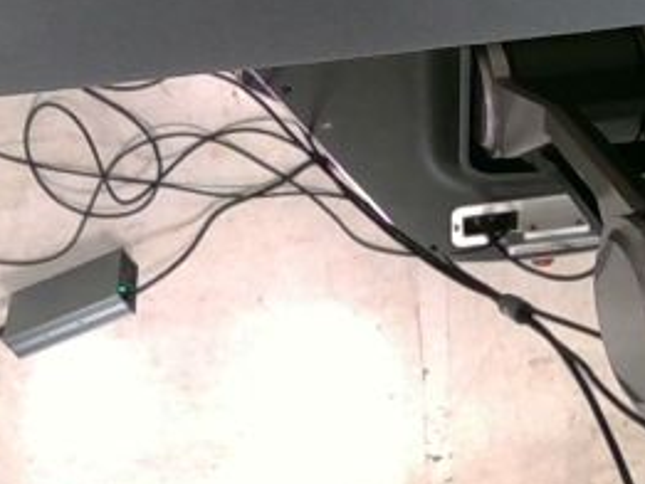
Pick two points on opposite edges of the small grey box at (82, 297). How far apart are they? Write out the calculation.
True size: about 21.4 cm
Opposite edges: (5, 330), (137, 275)
Size in the image = sqrt((137 - 5)^2 + (330 - 275)^2) = 143 px
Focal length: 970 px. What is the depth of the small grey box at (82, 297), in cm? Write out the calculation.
Depth = focal length * true size / size in the image = 970 * 21.4 / 143 = 145.2 cm
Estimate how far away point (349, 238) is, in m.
1.437
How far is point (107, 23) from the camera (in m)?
0.235
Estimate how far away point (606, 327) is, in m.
0.596
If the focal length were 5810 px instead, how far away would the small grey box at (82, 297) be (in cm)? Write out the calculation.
Depth = focal length * true size / size in the image = 5810 * 21.4 / 143 = 869.5 cm
